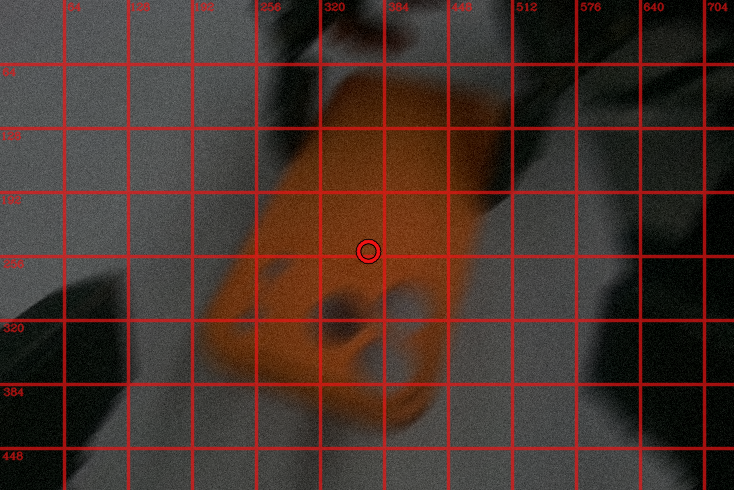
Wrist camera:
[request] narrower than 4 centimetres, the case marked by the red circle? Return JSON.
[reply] {"result": false}
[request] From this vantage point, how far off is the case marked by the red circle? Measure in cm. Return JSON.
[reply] {"result_cm": 16.3}
